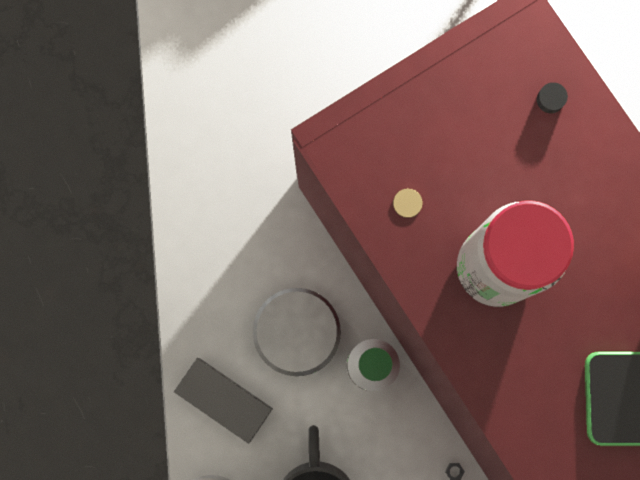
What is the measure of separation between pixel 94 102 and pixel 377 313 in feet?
2.961

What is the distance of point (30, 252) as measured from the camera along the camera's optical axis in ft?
5.772

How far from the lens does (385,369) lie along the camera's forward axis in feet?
3.135

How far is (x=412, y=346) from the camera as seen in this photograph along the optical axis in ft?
3.151

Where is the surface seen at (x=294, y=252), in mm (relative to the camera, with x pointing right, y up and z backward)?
(-26, -13, -1072)

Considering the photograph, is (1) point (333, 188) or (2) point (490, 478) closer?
(1) point (333, 188)

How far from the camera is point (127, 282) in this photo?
5.749 feet

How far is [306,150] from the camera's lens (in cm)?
87.2

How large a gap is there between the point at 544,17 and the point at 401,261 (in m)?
0.237

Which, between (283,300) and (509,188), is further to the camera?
(283,300)

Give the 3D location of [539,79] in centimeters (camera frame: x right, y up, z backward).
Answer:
(18.1, 13.2, -88.0)

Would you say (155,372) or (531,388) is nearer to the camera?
(531,388)

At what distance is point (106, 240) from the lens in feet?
5.780

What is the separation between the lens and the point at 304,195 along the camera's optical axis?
1075 millimetres

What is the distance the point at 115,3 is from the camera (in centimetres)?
181.6

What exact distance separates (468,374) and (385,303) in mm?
134

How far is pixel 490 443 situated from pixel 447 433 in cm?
20.9
